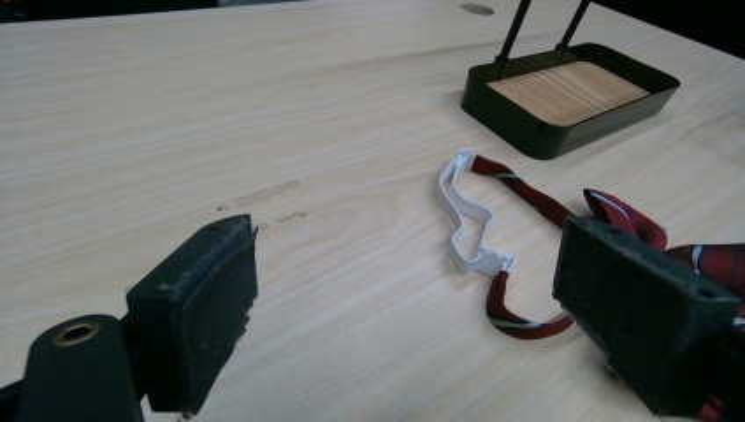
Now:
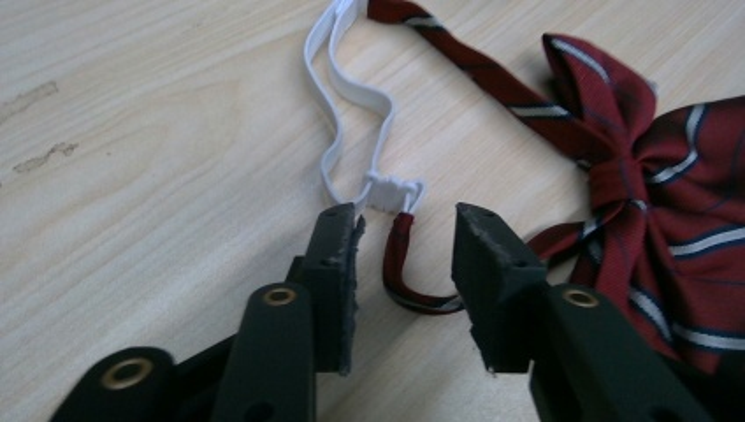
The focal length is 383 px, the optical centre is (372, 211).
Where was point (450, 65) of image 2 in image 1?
[524, 202]
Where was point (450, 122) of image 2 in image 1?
[526, 232]
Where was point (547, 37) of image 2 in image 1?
[586, 190]
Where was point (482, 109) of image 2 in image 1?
[546, 228]
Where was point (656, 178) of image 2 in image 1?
hidden
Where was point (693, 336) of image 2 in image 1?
hidden
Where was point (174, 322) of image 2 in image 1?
[360, 314]
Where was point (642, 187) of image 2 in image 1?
hidden
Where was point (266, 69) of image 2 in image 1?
[412, 189]
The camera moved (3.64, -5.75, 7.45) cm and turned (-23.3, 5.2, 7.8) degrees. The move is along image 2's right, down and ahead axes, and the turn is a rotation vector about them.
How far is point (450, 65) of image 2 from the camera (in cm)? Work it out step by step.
Match in image 1: (524, 202)
Lens distortion: small
Corrected for the turn = (524, 202) rotated by (23.3, -5.2, -7.8) degrees = (485, 18)
Parallax in y = 18 - 65 = -47 px
Pixels from centre = 18 - 211 = -193 px
Depth = (focal length · move down - pixels from centre · move ahead) / parallax = (383 · (-5.75) - (-193) · 7.45) / (-47) = (-2202.25 - (-1437.85)) / (-47) = -764.4 / (-47) = 16.3 cm
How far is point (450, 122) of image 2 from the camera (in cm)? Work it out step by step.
Match in image 1: (526, 232)
Lens distortion: small
Corrected for the turn = (526, 232) rotated by (23.3, -5.2, -7.8) degrees = (487, 52)
Parallax in y = 52 - 122 = -70 px
Pixels from centre = 52 - 211 = -159 px
Depth = (focal length · move down - pixels from centre · move ahead) / parallax = (383 · (-5.75) - (-159) · 7.45) / (-70) = (-2202.25 - (-1184.55)) / (-70) = -1017.7 / (-70) = 14.5 cm
